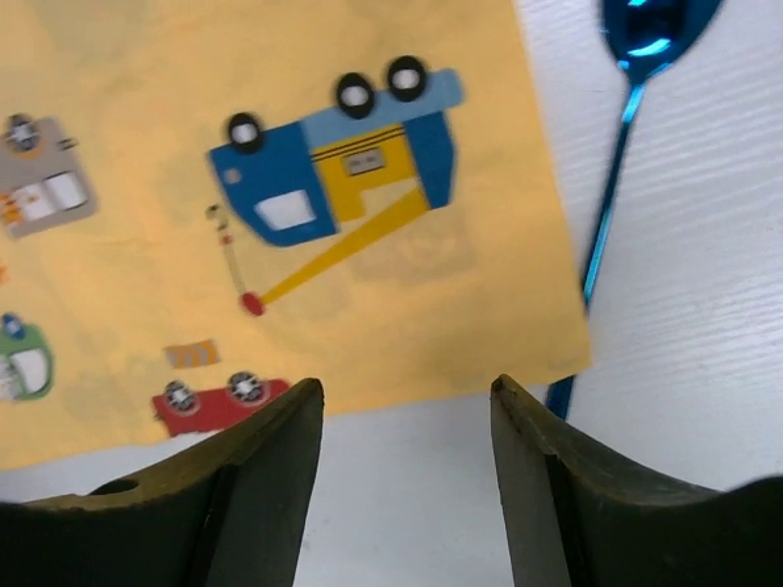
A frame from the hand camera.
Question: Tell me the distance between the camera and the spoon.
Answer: 18.0 centimetres

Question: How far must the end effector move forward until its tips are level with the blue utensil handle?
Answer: 4.7 centimetres

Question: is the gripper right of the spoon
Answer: no

